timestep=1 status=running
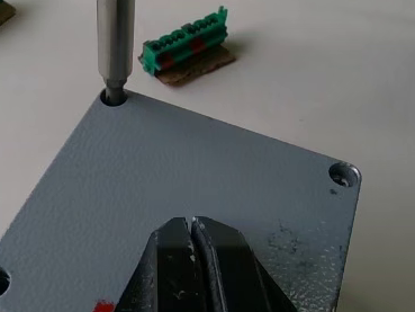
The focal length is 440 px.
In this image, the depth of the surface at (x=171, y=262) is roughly 7.7 centimeters.
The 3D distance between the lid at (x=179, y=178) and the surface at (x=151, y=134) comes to 1.6 centimeters.
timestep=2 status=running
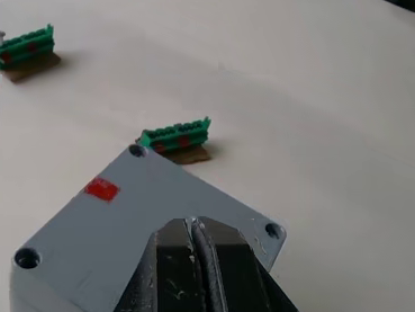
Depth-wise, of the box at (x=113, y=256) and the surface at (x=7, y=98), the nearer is the box at (x=113, y=256).
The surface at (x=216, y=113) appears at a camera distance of 31.6 centimeters.
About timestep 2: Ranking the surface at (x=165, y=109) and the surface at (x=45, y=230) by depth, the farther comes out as the surface at (x=165, y=109).
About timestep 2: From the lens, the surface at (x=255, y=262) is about 7.3 centimeters away.
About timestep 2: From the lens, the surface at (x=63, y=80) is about 28.3 centimeters away.
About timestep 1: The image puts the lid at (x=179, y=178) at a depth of 11.3 centimeters.
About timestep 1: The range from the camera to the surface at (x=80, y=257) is 9.6 centimeters.
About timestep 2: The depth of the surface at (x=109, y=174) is 16.4 centimeters.
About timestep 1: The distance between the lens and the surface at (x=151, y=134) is 12.0 centimeters.
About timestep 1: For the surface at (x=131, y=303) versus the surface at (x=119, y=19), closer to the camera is the surface at (x=131, y=303).
